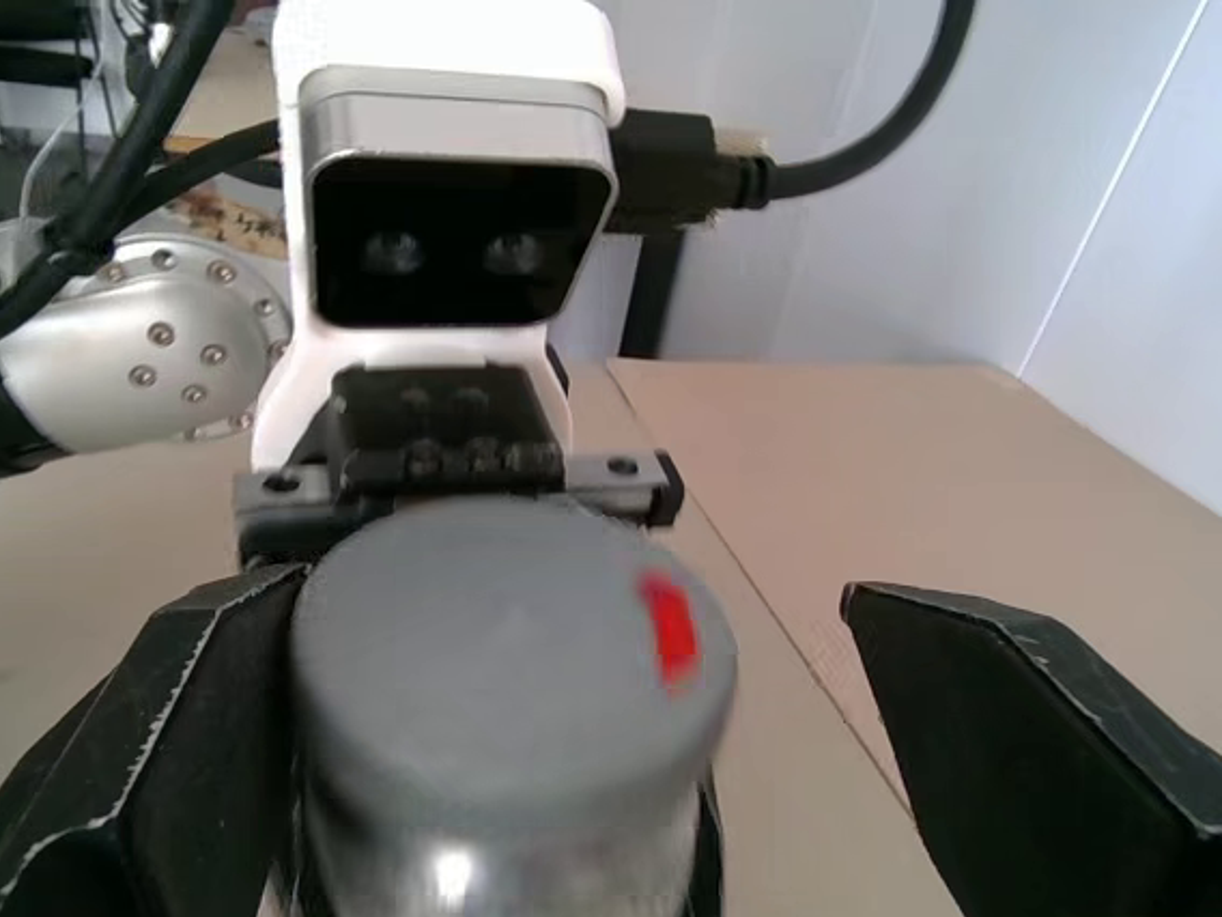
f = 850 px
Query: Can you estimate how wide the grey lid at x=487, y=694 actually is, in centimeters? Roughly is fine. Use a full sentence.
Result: Width-wise, the grey lid at x=487, y=694 comes in at 5 centimeters.
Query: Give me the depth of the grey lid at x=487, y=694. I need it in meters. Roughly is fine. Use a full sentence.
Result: In this image, the depth of the grey lid at x=487, y=694 is roughly 0.08 meters.
